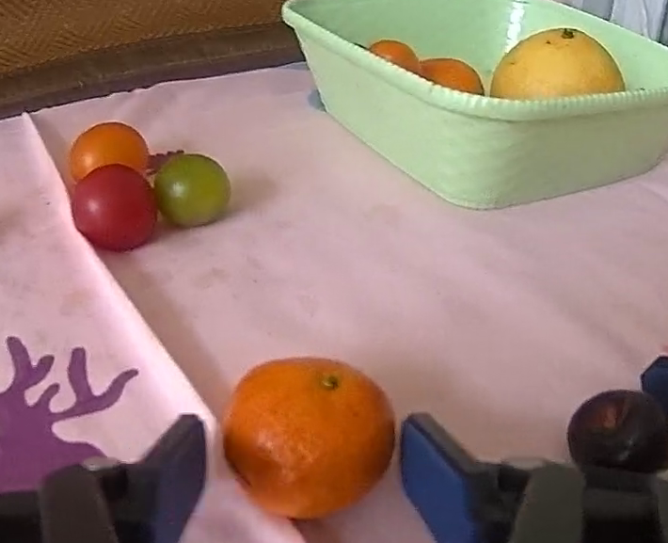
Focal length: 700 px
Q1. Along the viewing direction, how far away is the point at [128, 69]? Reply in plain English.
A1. Around 0.383 metres.

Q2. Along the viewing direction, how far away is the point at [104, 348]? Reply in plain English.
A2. Around 0.199 metres.

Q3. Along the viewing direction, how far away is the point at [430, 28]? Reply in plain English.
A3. Around 0.385 metres.

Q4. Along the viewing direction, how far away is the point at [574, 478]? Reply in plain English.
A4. Around 0.095 metres.

